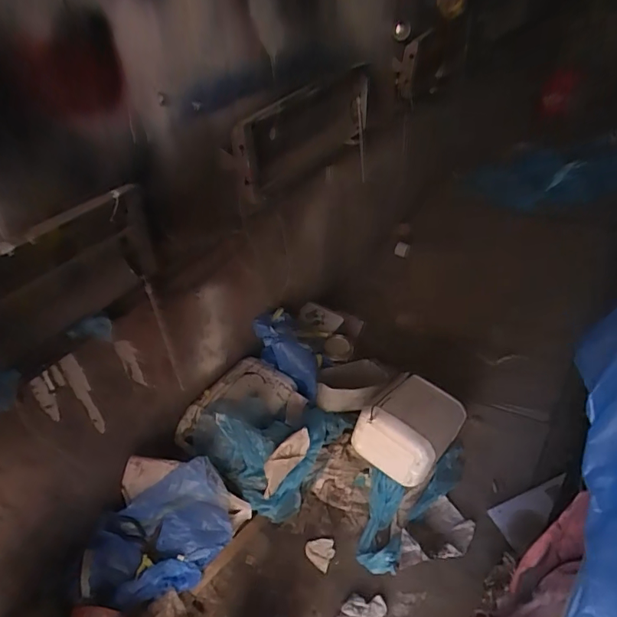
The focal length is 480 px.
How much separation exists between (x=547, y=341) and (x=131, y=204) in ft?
4.699

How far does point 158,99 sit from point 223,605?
116.6cm

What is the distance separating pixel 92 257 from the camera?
929mm

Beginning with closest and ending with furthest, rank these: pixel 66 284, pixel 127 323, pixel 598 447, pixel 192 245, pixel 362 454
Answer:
pixel 598 447 < pixel 66 284 < pixel 127 323 < pixel 192 245 < pixel 362 454

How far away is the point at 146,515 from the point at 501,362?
49.58 inches

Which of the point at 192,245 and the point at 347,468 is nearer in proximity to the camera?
the point at 192,245

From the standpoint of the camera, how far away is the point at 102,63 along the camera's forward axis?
0.879 meters

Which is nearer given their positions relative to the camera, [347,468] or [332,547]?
[332,547]

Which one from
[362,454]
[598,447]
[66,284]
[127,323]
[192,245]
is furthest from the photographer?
[362,454]

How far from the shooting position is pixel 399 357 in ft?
5.935

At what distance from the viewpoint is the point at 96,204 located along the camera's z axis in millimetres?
866

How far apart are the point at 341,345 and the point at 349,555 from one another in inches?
25.06

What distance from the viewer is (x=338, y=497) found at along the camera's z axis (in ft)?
4.338

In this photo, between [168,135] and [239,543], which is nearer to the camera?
[168,135]

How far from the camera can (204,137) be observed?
117.8 centimetres

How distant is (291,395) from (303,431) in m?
0.214

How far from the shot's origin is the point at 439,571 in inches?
45.87

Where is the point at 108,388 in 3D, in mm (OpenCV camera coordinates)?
(-478, 191, 1148)

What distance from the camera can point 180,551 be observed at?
3.783ft

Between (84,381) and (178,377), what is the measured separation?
0.971 feet

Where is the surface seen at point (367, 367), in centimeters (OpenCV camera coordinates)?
(19.1, 19.1, 156.7)

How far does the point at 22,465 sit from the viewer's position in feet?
3.273

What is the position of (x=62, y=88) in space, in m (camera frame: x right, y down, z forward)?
(-0.434, -0.388, 0.847)
